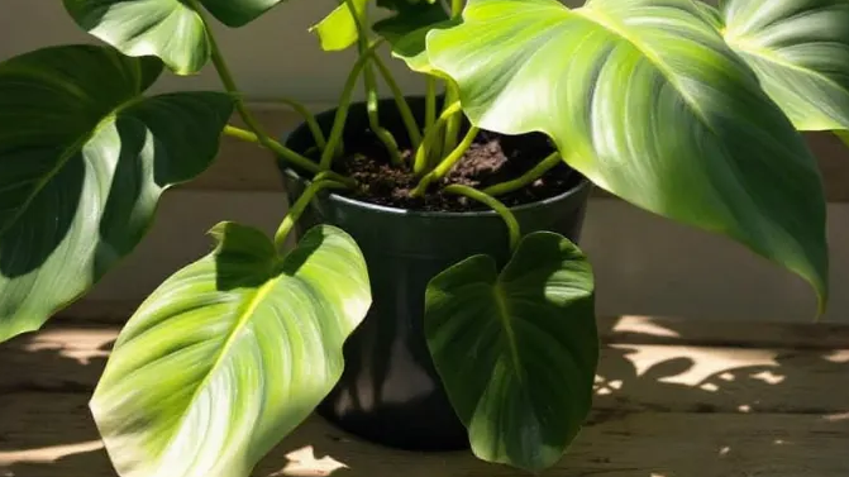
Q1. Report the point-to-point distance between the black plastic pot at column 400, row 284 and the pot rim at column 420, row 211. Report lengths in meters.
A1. 0.048 m

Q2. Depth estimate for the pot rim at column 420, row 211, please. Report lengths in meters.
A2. 0.971 m

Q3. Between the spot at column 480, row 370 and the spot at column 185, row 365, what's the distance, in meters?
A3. 0.146 m

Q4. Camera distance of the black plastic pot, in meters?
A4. 0.995 m

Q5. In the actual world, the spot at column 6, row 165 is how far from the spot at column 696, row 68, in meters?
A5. 0.350 m

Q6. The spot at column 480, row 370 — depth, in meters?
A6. 0.933 m

